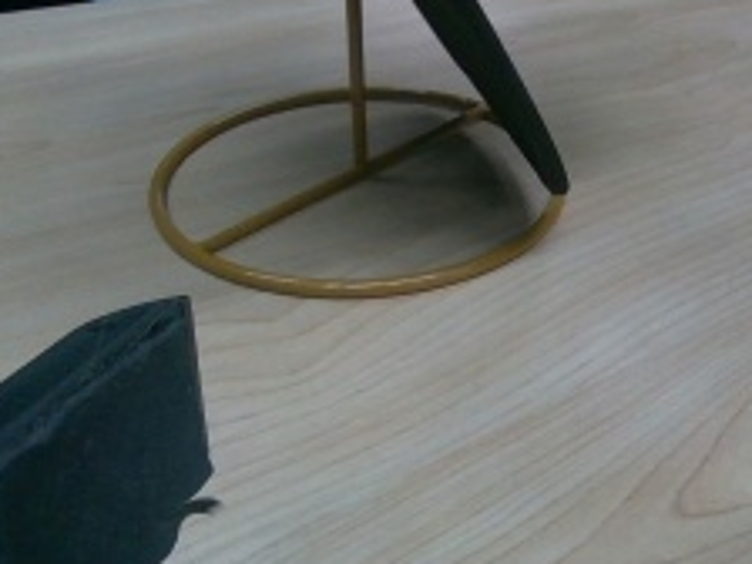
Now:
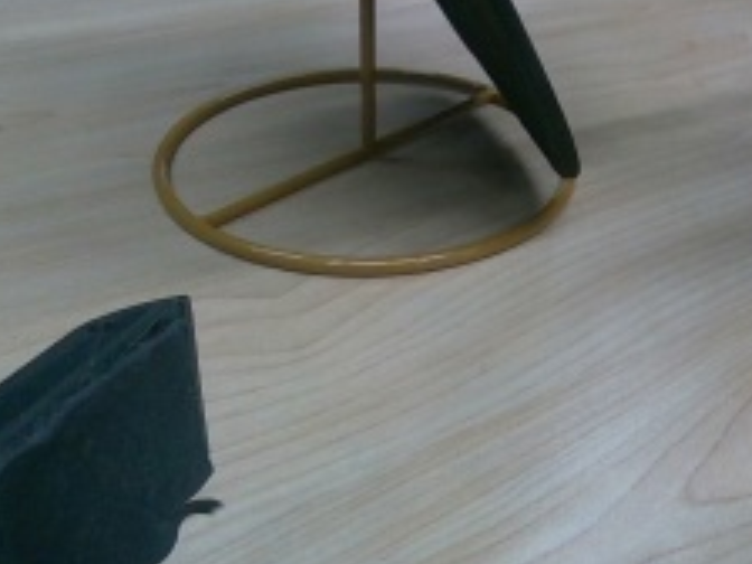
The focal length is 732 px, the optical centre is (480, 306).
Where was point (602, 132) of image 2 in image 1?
[592, 145]
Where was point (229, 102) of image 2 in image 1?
[224, 126]
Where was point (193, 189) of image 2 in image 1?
[189, 215]
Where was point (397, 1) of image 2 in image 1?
[387, 18]
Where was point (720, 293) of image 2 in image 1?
[709, 304]
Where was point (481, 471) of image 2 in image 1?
[475, 490]
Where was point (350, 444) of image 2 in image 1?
[346, 467]
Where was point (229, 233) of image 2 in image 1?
[225, 258]
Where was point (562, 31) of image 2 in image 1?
[552, 44]
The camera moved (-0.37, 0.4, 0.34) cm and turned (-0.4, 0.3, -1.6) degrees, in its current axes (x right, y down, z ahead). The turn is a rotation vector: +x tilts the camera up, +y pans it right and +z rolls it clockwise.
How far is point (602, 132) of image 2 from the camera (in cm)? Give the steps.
In image 1: (592, 145)
Lens distortion: small
With the camera's turn undone = (592, 145) rotated by (0.4, -0.3, 1.6) degrees = (593, 143)
Shift in y = 143 - 132 = 11 px
Pixels from centre = 143 - 306 = -163 px
Depth = (focal length * move down - pixels from centre * move ahead) / shift = (732 * 0.4 - (-163) * 0.34) / 11 = (292.8 - (-55.42)) / 11 = 348.22 / 11 = 31.7 cm
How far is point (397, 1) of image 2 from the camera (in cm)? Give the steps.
In image 1: (387, 18)
Lens distortion: small
With the camera's turn undone = (387, 18) rotated by (0.4, -0.3, 1.6) degrees = (391, 9)
Shift in y = 9 - 1 = 8 px, too small to triangulate
Estimated depth ≈ 44.7 cm
